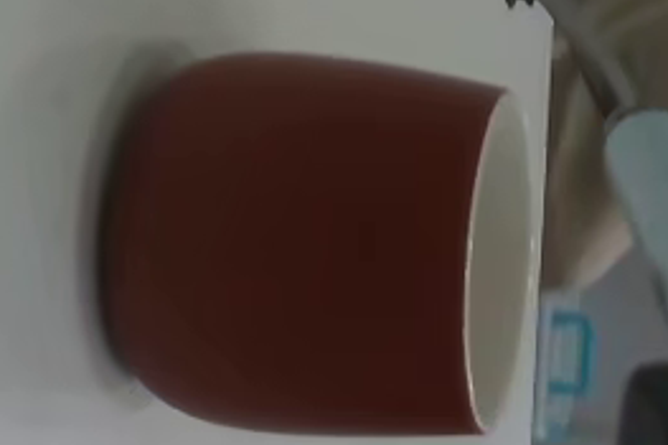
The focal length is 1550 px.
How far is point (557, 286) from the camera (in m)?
1.050
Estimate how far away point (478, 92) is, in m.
0.361
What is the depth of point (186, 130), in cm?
35.5
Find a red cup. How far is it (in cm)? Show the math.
Location: (316, 245)
Endpoints: (314, 57), (314, 433)
Size in the image = 433 - 57 = 376 px
Real size ~ 8.7 cm
Depth = focal length * real size / size in the image = 1550 * 8.7 / 376 = 35.9 cm
